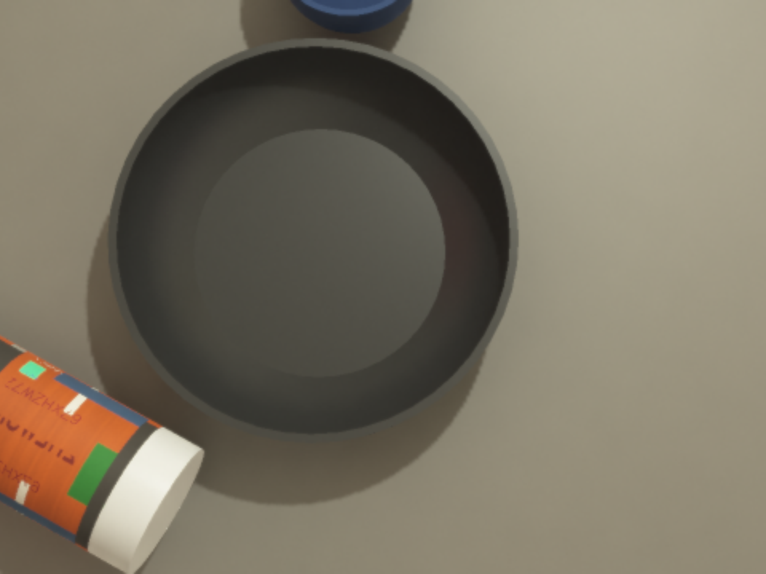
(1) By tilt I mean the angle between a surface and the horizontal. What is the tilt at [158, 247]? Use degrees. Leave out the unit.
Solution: 43
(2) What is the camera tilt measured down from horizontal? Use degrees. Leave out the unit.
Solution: 82
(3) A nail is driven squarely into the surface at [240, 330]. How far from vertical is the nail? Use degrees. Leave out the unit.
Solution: 0
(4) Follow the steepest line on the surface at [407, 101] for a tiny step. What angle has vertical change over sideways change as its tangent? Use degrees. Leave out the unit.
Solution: 55
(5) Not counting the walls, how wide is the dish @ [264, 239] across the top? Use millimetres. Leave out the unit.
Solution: 130
